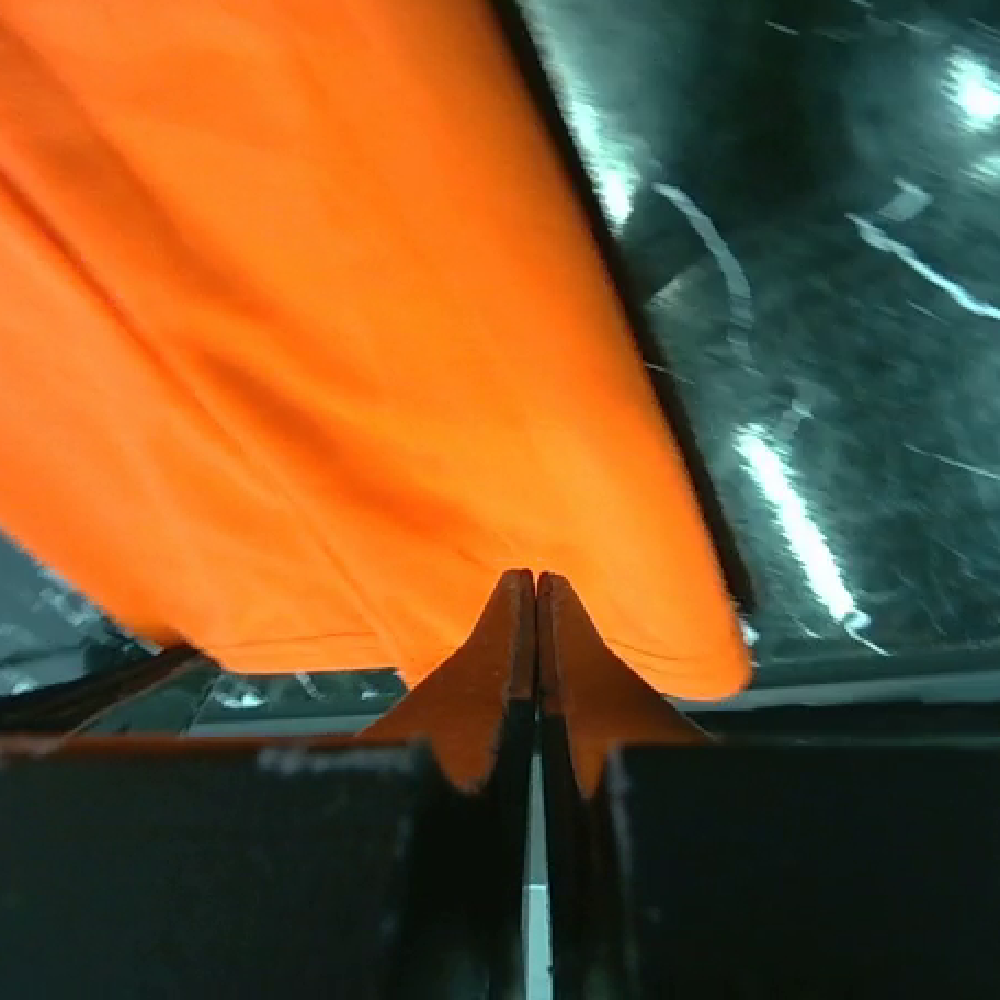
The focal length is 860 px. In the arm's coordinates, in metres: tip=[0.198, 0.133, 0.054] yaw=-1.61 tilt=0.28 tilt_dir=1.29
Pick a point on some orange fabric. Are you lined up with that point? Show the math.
Orange fabric: at (222, 286)
Going straight down, the gripper lands at: (593, 433)
Error right in the image ≈ -0.081 m
Error up in the image ≈ 0.022 m
Image right, in the arm's axes = (cos(yaw), sin(yaw)) = (cos(-1.61), sin(-1.61)) = (-0.039, -0.999)
Image up, in the arm's axes = (-sin(yaw), cos(yaw)) = (0.999, -0.039)
Move = error right * image right + error up * image up = -0.081 * (-0.039, -0.999) + 0.022 * (0.999, -0.039) = (0.025, 0.080) m
New position = tip + move = (0.198, 0.133) + (0.025, 0.080) = (0.223, 0.213) m
Length of the move = sqrt(0.025^2 + 0.080^2) = 0.084 m
Lined up (within 0.02 m)? 0.084 >= 0.02, so no
